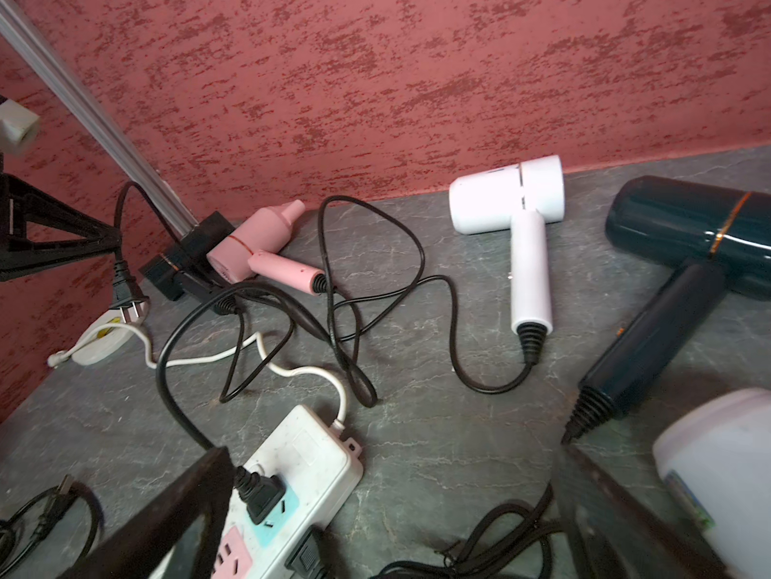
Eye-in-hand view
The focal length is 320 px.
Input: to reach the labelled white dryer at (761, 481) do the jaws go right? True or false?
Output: true
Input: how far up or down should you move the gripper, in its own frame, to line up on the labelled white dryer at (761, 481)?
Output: You'd move 4.5 centimeters down.
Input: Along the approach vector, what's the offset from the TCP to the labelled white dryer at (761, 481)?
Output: It's 2.7 centimeters.
